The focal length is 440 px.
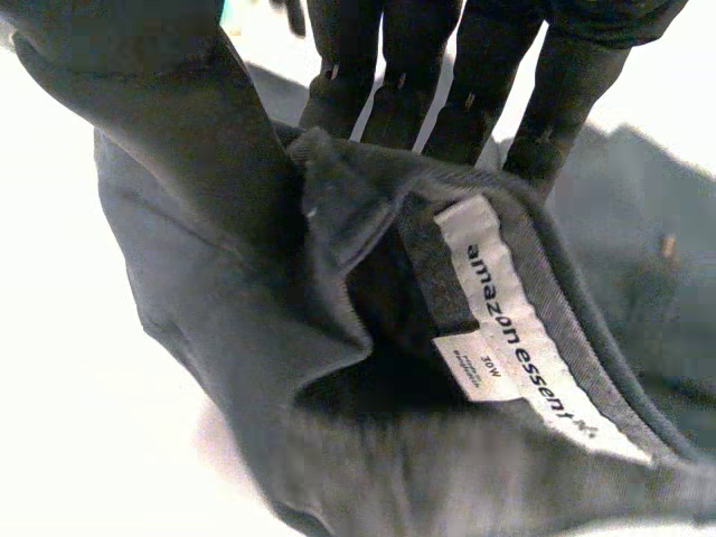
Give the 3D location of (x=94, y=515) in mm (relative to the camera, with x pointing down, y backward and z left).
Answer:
(132, -229, 136)

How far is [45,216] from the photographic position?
34.8cm

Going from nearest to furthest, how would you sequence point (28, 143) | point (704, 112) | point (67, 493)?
1. point (67, 493)
2. point (28, 143)
3. point (704, 112)

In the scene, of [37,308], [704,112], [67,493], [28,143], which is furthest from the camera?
[704,112]

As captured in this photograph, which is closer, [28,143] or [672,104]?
[28,143]

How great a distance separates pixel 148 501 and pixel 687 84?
76.3cm

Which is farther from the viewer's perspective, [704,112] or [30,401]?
[704,112]

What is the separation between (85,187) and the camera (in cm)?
37.5

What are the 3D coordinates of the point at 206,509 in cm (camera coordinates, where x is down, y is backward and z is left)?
(13.5, -24.1, 8.1)

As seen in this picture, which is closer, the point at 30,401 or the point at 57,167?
the point at 30,401

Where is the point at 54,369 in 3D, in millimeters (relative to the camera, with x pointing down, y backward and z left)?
(66, -274, 188)

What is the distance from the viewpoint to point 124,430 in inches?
10.23

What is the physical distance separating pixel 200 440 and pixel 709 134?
2.413 feet

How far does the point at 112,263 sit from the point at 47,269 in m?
0.043

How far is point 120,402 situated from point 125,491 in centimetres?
5.3

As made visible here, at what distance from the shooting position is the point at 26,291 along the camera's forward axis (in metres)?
0.305

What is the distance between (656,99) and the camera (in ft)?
2.008

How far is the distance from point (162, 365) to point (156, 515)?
0.090 metres

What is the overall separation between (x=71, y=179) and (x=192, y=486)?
0.282m

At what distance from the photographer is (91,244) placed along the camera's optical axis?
13.39 inches

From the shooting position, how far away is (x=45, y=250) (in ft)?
1.081

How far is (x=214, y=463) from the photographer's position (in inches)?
10.13

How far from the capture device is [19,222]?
34.0cm
